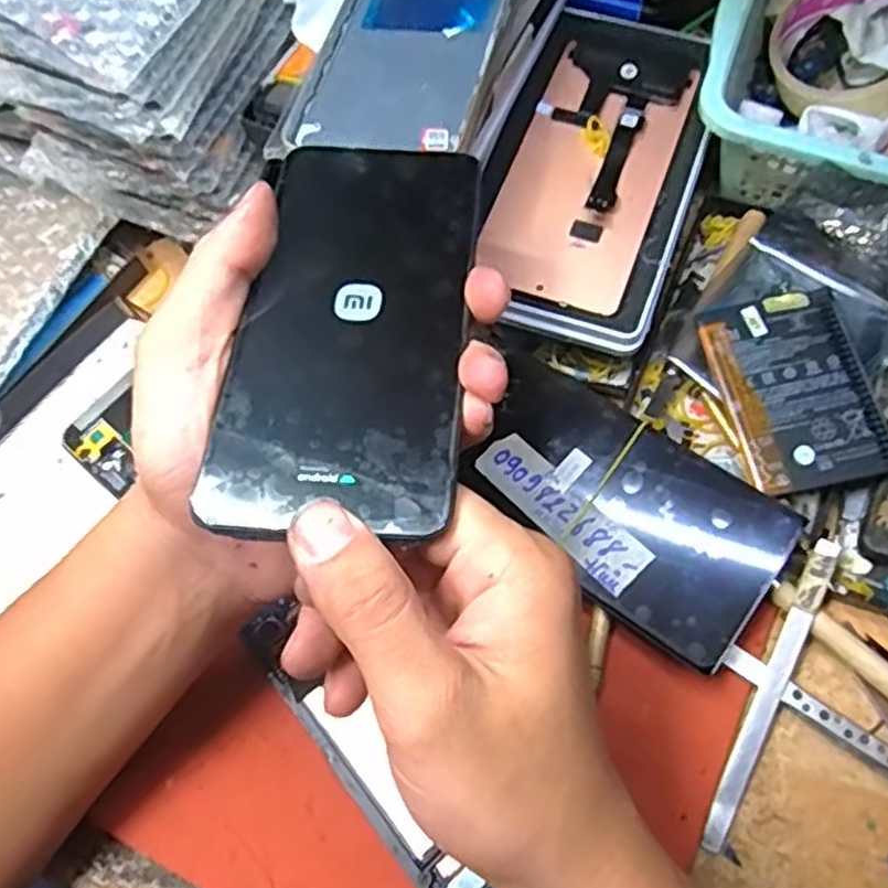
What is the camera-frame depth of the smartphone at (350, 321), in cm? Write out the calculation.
Edge pixels: (313, 146), (283, 539)
Physical size across the line of sight: about 12.9 cm
Size in pixels = sqrt((313 - 283)^2 + (539 - 146)^2) = 394 px
Focal length: about 770 px
Distance = focal length * physical size / size in pixels = 770 * 12.9 / 394 = 25.2 cm
